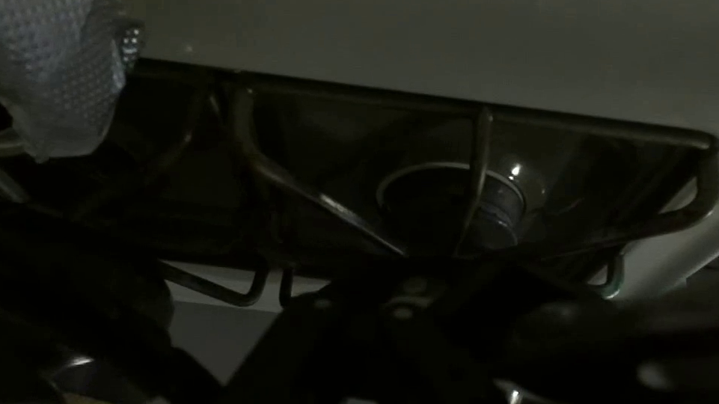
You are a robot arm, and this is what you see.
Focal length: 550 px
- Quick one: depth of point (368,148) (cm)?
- 27.9 cm.
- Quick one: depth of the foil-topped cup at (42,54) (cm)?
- 15.0 cm.
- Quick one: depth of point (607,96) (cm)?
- 21.5 cm.
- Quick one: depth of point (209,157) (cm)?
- 29.1 cm.
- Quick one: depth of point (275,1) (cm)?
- 20.2 cm.
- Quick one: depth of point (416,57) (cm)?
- 21.4 cm.
